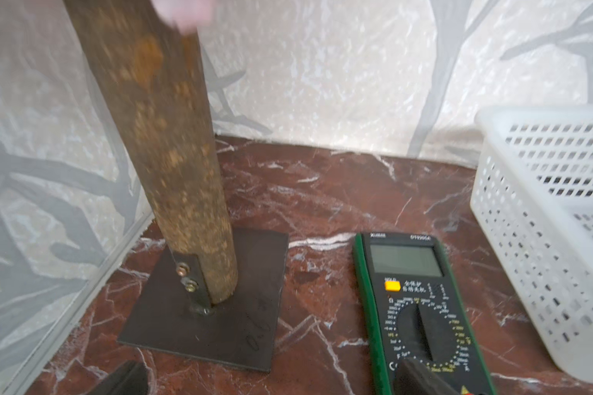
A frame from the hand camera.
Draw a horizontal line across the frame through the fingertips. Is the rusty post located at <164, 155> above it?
yes
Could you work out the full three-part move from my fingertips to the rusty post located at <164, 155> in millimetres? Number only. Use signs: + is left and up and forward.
+55, +57, +75
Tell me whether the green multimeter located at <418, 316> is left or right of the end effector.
right
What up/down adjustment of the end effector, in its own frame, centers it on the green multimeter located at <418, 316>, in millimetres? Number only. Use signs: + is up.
-75
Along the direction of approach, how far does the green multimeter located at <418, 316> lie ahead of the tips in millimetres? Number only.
100
